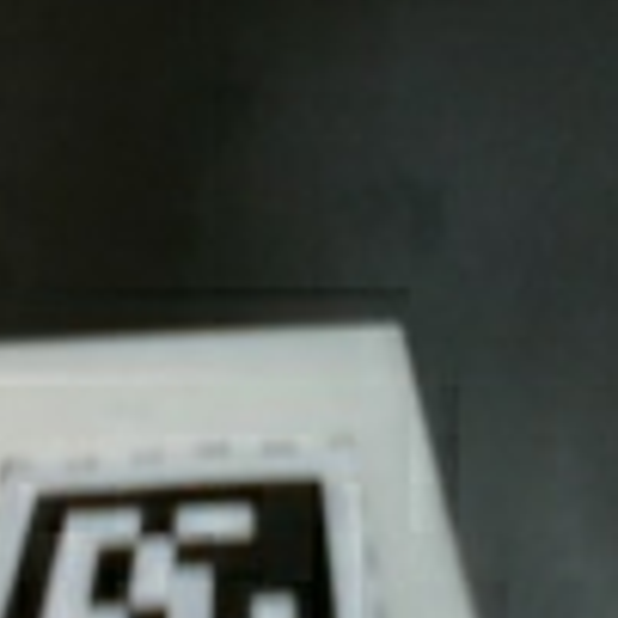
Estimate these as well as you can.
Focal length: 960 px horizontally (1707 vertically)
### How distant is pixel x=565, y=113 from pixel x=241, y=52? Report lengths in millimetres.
45

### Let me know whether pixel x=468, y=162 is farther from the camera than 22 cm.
no

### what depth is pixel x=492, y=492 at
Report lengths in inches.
5.6

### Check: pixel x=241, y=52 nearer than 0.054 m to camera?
no

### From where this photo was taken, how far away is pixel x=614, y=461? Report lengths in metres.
0.143

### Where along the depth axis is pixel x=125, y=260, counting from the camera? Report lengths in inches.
5.3

